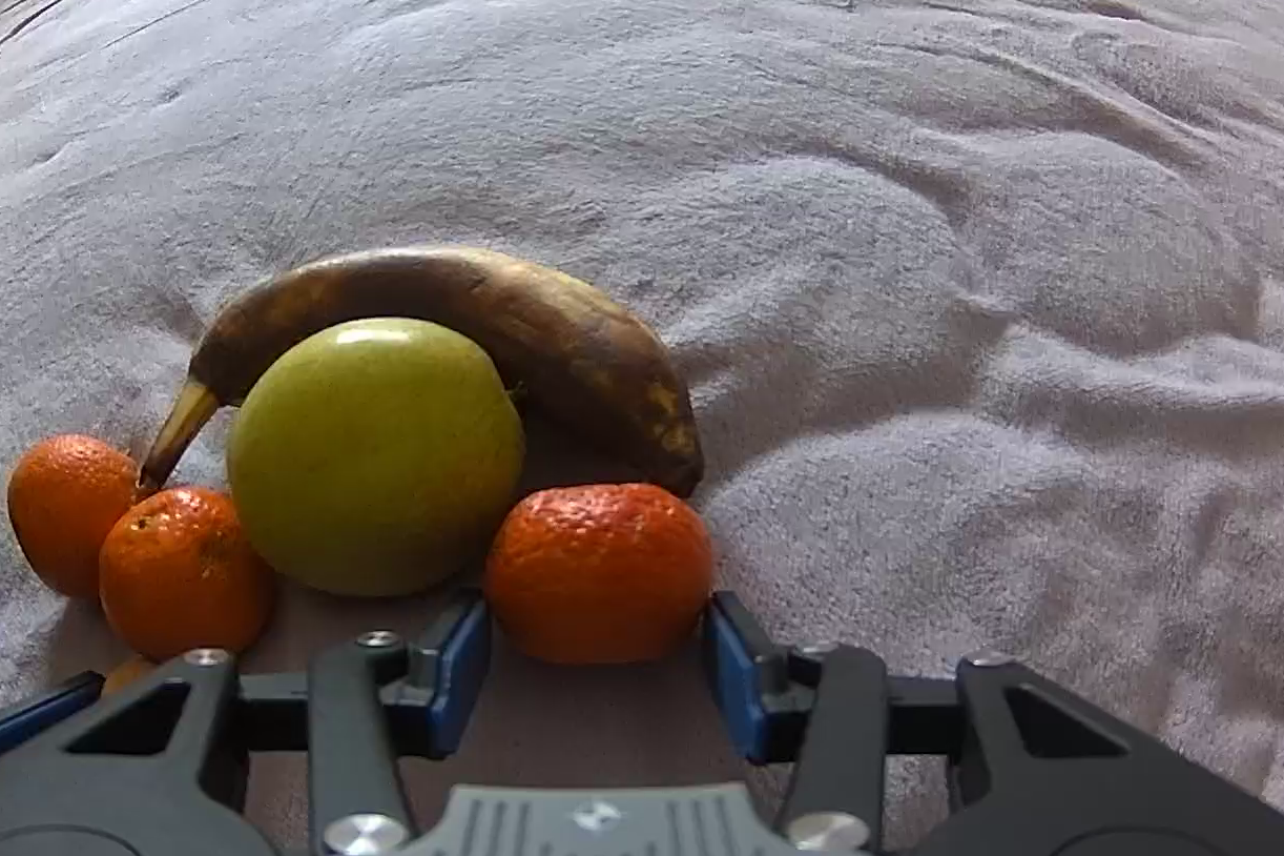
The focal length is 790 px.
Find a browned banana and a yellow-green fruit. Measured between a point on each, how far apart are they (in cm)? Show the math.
Browned banana: pixel (560, 343), depth ≈ 18.2 cm
Yellow-green fruit: pixel (374, 456), depth ≈ 16.1 cm
Offset in the image plane ≈ 4.6 cm
Depth offset = 18.2 - 16.1 = 2.1 cm
Distance = √(offset in the image plane² + depth offset²) = √(4.6² + 2.1²) = 5.1 cm
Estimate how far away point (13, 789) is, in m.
0.05
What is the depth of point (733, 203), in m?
0.25
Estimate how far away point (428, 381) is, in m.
0.17
